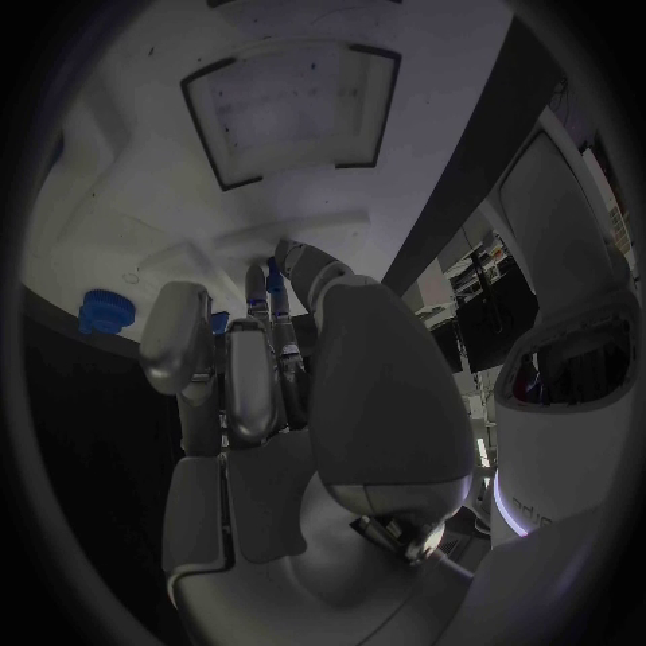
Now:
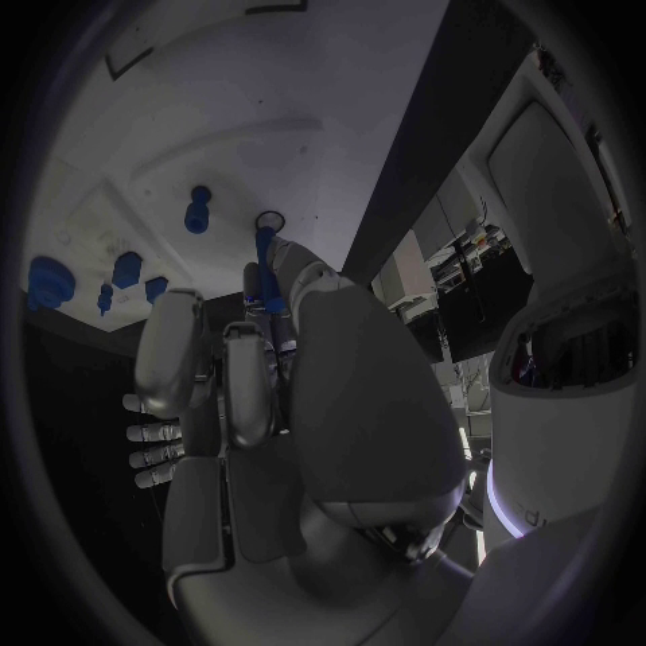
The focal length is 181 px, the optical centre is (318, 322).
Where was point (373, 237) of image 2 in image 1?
[398, 274]
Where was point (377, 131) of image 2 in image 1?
[408, 210]
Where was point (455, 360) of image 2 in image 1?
[474, 370]
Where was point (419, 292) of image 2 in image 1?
[438, 302]
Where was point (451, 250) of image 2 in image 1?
[469, 262]
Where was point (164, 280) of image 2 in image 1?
[227, 314]
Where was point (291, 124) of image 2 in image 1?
[348, 214]
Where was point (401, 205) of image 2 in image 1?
[422, 251]
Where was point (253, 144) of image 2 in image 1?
[320, 229]
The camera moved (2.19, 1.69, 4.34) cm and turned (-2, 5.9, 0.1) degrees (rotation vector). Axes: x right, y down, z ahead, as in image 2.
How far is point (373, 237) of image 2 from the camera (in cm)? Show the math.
Match in image 1: (398, 274)
Lens distortion: too large to triangulate
Depth: about 18.9 cm
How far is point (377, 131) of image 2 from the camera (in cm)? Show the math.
Match in image 1: (408, 210)
Lens distortion: too large to triangulate
Depth: about 8.2 cm
